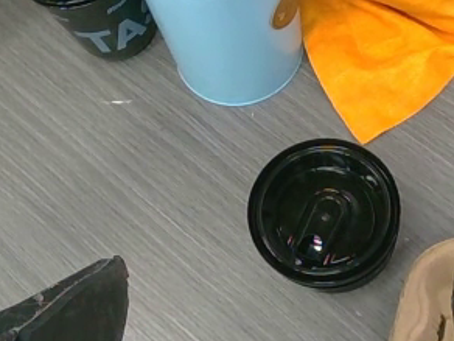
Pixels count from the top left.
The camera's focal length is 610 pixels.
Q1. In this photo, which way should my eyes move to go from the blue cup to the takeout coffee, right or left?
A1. Right

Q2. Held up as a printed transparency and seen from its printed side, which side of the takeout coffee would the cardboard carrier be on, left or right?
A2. Right

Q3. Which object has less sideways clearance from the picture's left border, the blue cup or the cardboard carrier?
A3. The blue cup

